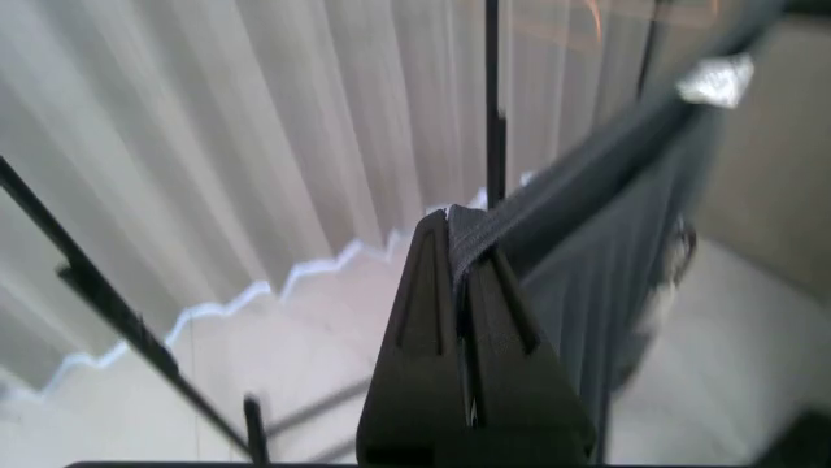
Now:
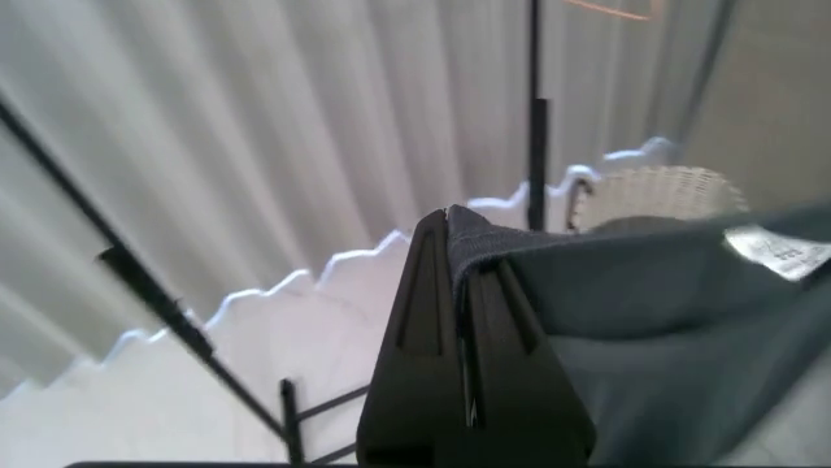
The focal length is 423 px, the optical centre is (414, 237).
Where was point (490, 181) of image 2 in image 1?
[446, 189]
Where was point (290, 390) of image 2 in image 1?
[254, 409]
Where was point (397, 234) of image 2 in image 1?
[359, 244]
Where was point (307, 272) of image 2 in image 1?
[267, 286]
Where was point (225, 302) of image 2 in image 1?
[181, 319]
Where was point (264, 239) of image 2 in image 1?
[223, 254]
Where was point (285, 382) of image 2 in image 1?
[249, 401]
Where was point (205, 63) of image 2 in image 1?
[162, 75]
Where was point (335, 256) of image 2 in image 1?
[296, 269]
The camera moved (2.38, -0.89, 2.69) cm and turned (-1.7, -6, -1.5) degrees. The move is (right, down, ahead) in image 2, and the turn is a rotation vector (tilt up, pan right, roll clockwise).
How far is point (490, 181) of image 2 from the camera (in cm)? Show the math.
Match in image 1: (446, 189)
Lens distortion: small
Without the rotation = (446, 189) rotated by (1.7, 6, 1.5) degrees = (493, 177)
Shift in y = 177 - 181 = -4 px, too small to triangulate
Estimated depth ~ 161.0 cm
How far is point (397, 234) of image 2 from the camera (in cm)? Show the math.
Match in image 1: (359, 244)
Lens distortion: small
Without the rotation = (359, 244) rotated by (1.7, 6, 1.5) degrees = (404, 231)
Shift in x = 404 - 397 = 7 px, too small to triangulate
Estimated depth ~ 163.6 cm
